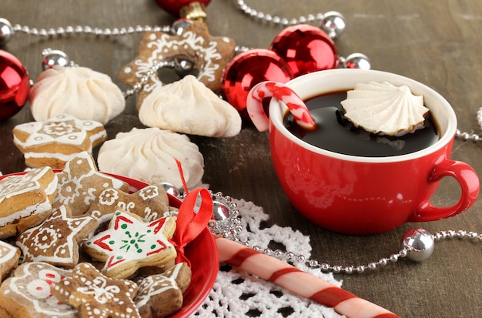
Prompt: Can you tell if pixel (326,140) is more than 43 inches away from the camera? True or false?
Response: false

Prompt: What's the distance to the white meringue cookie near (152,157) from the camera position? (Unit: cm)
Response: 60.2 centimeters

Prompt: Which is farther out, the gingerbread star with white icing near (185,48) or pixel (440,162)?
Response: the gingerbread star with white icing near (185,48)

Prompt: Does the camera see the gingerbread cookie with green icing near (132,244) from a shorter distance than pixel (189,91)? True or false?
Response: true

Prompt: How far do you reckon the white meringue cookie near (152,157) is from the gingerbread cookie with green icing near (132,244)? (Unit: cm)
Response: 10.9 centimeters

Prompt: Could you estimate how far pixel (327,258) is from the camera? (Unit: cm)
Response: 55.9 centimeters

